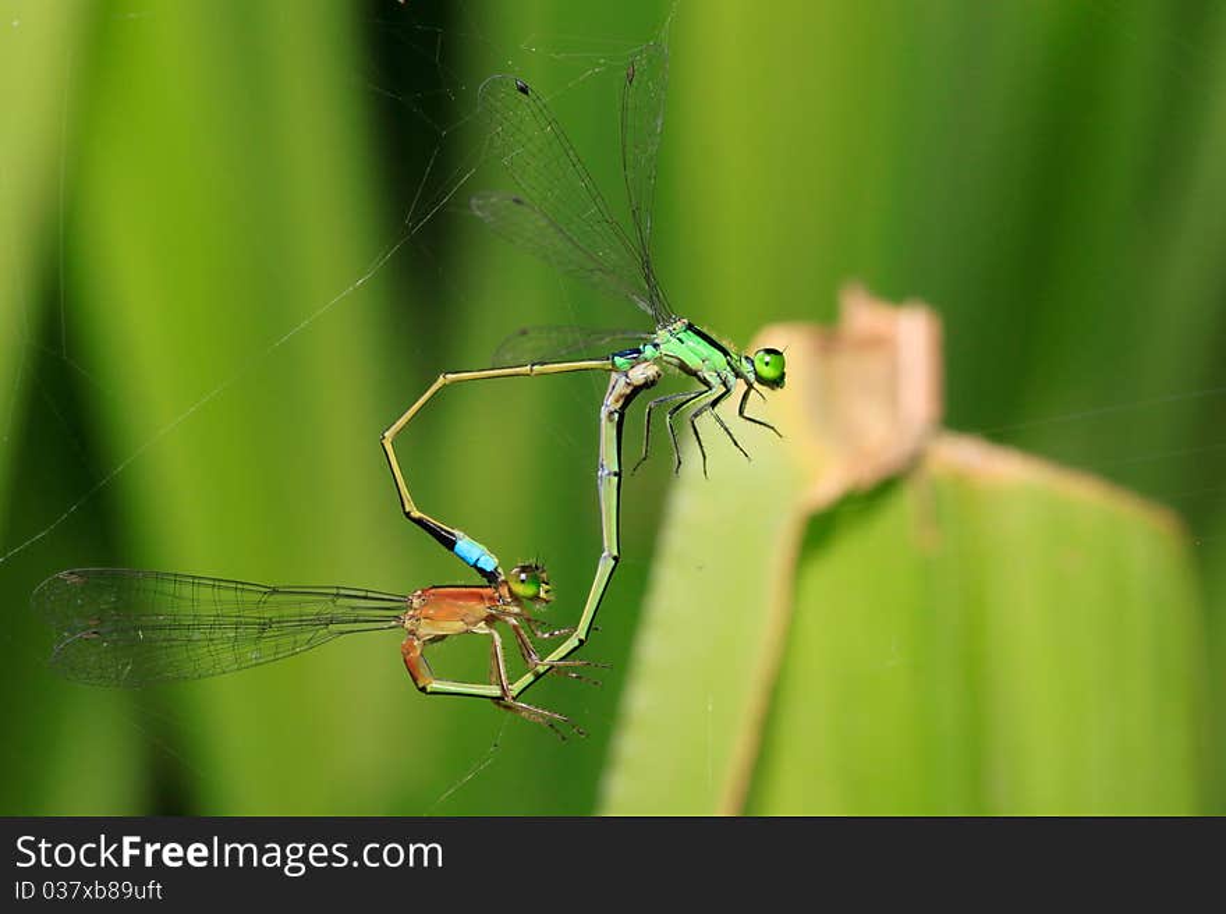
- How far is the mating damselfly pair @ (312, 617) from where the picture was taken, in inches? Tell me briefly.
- About 2.9in.
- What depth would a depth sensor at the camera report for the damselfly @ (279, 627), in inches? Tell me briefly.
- Depth: 2.9in.
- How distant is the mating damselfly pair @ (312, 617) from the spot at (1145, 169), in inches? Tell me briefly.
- Best guess: 1.7in.
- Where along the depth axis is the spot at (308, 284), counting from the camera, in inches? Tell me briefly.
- Estimated at 2.9in.
